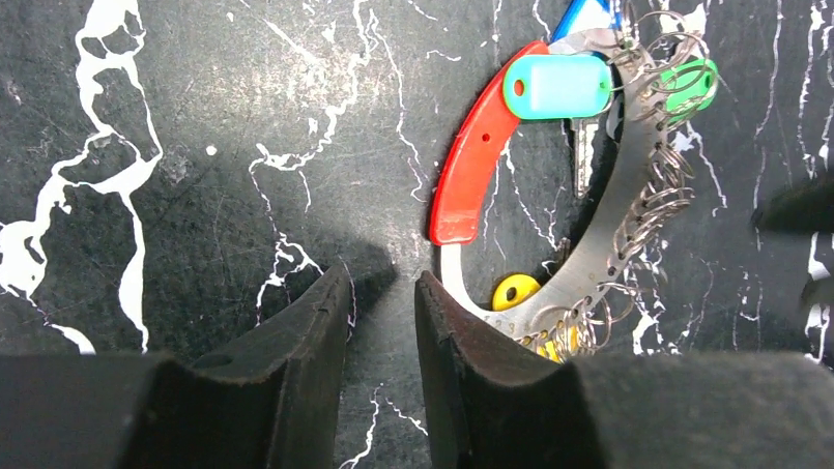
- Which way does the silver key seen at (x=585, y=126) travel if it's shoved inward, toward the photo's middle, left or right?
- left
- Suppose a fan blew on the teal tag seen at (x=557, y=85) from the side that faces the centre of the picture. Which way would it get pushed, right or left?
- right
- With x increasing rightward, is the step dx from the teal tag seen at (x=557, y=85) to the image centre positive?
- no
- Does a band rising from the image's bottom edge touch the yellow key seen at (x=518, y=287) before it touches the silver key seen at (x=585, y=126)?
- yes
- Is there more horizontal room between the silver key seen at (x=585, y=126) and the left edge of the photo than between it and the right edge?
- yes
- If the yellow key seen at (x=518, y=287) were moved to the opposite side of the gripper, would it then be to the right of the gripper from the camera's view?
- no
